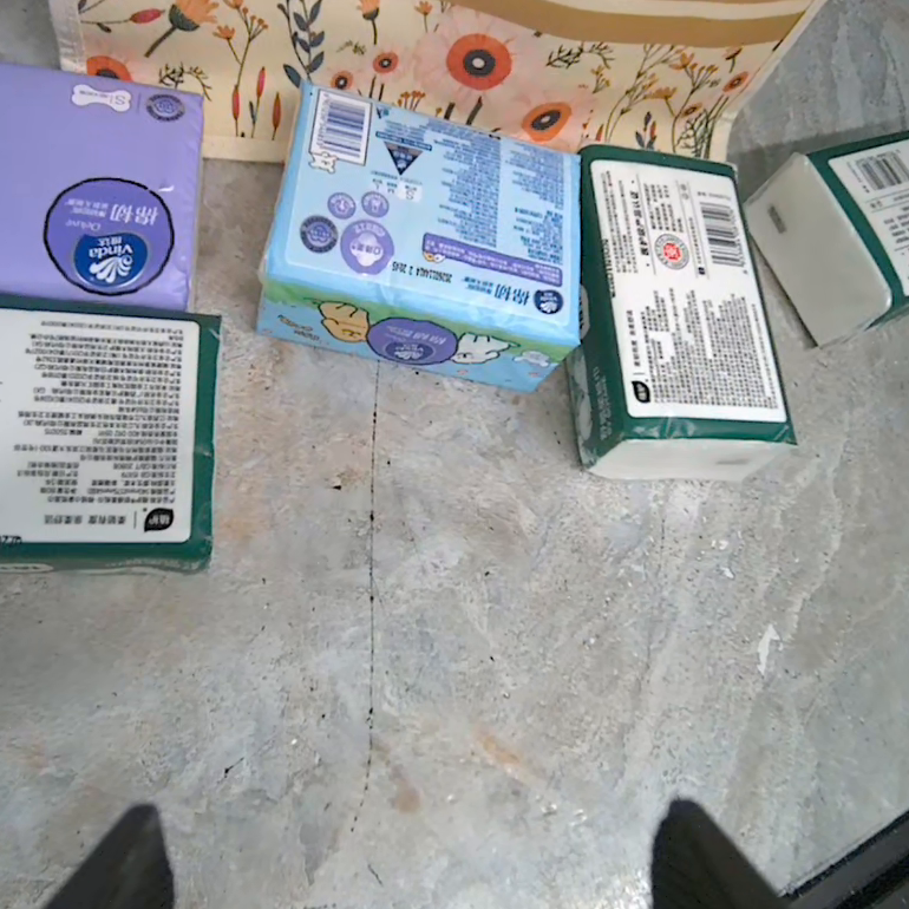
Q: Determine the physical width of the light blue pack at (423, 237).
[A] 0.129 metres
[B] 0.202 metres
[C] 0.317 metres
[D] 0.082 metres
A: [A]
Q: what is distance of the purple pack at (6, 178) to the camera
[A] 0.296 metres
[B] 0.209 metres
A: [A]
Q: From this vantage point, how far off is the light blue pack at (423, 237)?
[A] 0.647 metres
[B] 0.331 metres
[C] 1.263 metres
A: [B]
